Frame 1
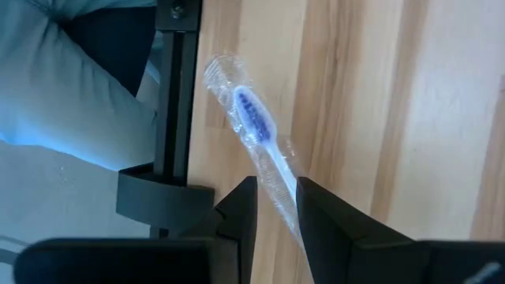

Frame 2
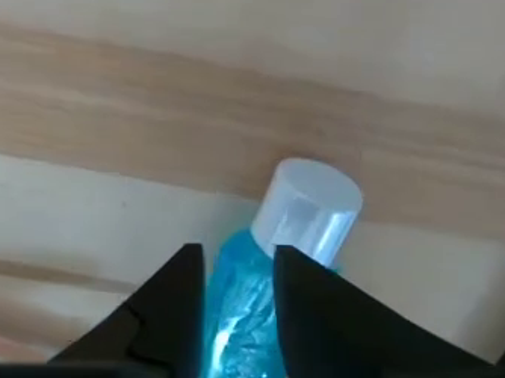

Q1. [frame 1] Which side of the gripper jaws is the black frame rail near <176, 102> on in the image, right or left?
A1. left

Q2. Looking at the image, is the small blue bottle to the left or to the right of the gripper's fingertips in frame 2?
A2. right

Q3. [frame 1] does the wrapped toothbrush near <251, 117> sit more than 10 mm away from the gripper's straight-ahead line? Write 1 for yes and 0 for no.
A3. 1

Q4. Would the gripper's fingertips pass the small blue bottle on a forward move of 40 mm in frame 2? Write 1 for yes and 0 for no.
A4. 1

